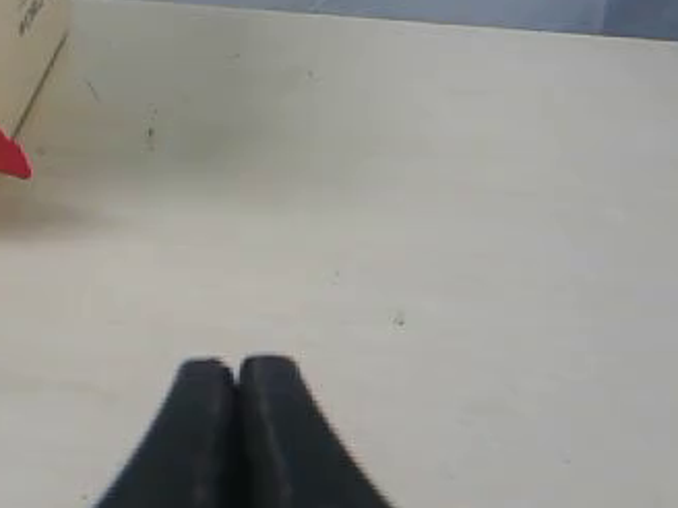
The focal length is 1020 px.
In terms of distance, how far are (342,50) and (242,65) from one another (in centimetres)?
6.7

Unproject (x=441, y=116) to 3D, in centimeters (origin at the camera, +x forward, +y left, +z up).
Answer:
(56.7, -5.6, 7.6)

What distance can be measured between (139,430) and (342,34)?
0.358m

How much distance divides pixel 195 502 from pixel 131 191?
40.4 cm

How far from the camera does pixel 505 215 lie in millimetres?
491

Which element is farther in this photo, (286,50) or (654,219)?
(286,50)

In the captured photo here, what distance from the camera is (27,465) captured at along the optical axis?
34.0 cm

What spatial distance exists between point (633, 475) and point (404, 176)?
193mm

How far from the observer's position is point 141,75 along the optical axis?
1.880ft

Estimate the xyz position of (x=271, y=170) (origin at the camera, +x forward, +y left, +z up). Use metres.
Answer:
(0.505, 0.033, 0.042)

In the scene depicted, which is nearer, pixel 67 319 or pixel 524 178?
pixel 67 319

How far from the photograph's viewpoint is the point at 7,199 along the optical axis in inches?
18.12

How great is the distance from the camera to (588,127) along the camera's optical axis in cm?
57.1

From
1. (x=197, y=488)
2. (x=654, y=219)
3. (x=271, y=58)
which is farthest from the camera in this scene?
(x=271, y=58)

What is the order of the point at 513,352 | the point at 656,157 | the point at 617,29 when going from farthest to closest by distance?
the point at 617,29
the point at 656,157
the point at 513,352

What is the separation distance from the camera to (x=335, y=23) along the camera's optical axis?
0.656 meters

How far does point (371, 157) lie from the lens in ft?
1.715

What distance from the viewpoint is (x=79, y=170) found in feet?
1.599

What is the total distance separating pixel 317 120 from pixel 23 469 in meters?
0.272

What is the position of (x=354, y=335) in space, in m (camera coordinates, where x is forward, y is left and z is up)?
(0.410, -0.006, -0.032)

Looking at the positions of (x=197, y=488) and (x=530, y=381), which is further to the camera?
(x=530, y=381)

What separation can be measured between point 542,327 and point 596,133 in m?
0.177

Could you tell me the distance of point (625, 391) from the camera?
15.86 inches
